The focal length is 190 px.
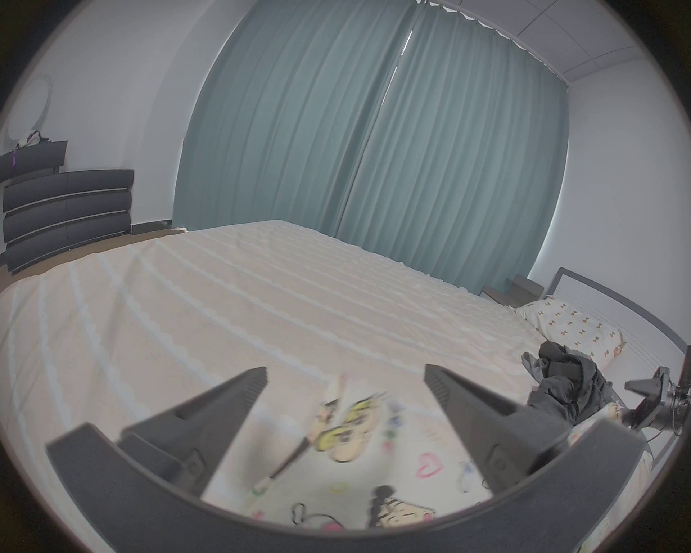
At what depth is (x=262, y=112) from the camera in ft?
3.480

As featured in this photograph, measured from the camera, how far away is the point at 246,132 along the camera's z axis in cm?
112.7

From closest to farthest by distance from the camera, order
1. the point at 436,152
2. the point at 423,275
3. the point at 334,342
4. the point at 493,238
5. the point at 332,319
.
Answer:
the point at 334,342, the point at 332,319, the point at 423,275, the point at 436,152, the point at 493,238

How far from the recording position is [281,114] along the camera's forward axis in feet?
3.475

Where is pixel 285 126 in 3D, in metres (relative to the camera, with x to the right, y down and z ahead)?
(-0.426, -1.086, 1.091)

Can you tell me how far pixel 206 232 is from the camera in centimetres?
51.8

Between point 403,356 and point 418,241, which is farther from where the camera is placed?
point 418,241

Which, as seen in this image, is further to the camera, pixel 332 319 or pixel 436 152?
pixel 436 152

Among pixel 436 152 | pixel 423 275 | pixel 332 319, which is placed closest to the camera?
pixel 332 319

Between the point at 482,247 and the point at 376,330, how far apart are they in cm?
132.9

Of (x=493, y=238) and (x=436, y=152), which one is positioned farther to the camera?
(x=493, y=238)

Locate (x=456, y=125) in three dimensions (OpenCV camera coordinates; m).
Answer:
(0.783, -1.046, 0.947)

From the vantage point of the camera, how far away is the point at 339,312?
361mm

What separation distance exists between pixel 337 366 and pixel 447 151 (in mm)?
1439

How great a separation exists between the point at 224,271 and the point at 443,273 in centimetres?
136.2

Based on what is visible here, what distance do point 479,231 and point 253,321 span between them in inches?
58.57

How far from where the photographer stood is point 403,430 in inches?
6.51

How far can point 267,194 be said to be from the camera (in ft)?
4.181

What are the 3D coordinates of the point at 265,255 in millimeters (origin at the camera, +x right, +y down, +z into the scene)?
(-220, -56, 495)

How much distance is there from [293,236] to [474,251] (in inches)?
49.55

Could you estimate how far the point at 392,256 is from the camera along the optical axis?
129.5cm

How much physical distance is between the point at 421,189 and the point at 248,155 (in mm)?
1309

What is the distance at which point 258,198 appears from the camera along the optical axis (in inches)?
50.88
